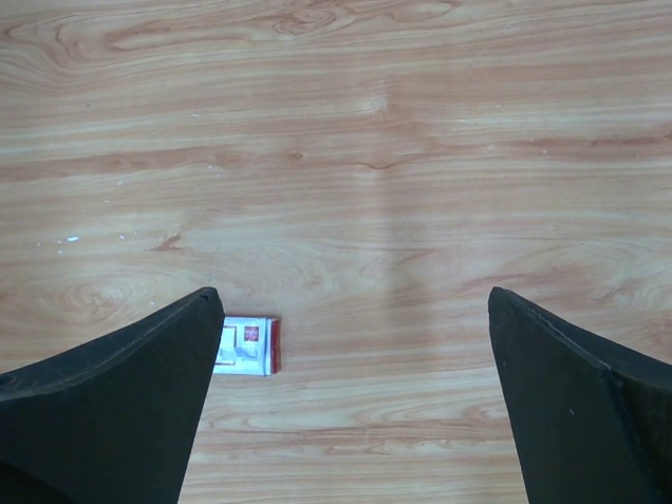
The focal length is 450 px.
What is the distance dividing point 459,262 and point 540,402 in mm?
207

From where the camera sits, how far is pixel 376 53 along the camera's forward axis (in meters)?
0.32

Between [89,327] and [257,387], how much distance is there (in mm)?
132

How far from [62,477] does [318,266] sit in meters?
0.25

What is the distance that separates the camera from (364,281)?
0.32 meters

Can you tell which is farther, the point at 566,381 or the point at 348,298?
the point at 348,298

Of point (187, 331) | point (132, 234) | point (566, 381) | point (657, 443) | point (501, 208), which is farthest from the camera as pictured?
point (132, 234)

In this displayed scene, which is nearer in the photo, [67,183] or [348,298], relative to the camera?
[348,298]

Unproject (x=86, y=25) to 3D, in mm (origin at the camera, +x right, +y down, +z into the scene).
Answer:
(-191, -173, 350)

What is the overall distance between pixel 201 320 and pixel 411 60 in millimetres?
262

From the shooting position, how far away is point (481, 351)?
30.4 centimetres

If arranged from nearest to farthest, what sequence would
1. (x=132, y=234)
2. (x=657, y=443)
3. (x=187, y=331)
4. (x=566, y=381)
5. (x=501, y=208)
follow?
1. (x=657, y=443)
2. (x=566, y=381)
3. (x=187, y=331)
4. (x=501, y=208)
5. (x=132, y=234)

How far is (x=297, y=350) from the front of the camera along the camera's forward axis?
318mm

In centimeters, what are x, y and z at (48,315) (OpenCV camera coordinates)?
(-21.1, 4.6, 33.9)

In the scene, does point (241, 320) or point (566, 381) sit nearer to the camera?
point (566, 381)

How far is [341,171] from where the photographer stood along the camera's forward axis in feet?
1.05

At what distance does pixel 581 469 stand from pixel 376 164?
0.26 m

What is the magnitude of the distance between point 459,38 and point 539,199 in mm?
128

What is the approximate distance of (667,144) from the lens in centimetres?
29.8

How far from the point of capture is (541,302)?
301 millimetres

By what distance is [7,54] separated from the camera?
35.5 cm

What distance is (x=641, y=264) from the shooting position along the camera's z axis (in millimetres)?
295

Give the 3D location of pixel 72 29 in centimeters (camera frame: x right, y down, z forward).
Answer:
(-20.1, -17.1, 35.1)
